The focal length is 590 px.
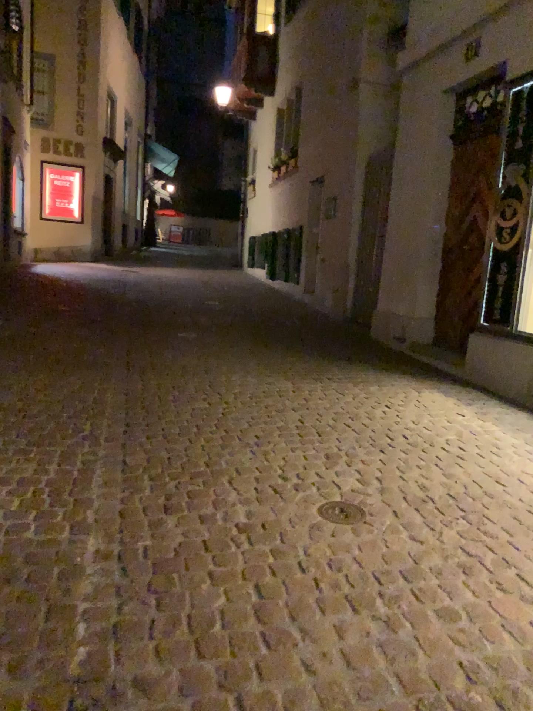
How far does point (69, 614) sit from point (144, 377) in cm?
263

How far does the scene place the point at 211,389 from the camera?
13.5 ft

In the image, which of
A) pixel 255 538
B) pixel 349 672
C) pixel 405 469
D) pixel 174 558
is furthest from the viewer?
pixel 405 469

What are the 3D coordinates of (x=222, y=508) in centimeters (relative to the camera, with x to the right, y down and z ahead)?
(-18, 67, 244)

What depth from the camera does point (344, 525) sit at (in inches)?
91.8

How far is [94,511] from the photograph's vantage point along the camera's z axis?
2.36m

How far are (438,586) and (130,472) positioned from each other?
1.46 meters

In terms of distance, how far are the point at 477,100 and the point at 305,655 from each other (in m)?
4.54

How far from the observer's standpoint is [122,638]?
1670 millimetres

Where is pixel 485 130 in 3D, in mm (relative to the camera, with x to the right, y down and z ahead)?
(1752, -1726, 4664)

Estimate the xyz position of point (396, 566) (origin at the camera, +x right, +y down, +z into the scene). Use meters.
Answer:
(0.46, 0.77, 2.06)

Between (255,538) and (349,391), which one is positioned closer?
(255,538)

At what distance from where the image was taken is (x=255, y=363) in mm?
4848

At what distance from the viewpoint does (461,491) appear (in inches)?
106

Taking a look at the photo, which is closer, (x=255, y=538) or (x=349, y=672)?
(x=349, y=672)

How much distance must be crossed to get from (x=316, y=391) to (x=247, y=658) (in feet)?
8.65

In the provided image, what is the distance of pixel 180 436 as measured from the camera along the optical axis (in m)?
3.23

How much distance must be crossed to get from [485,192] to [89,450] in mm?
3574

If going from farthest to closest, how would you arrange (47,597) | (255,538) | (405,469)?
(405,469) → (255,538) → (47,597)

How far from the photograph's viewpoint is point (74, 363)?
4.50 m

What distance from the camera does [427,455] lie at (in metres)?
3.10

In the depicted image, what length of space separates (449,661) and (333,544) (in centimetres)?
63
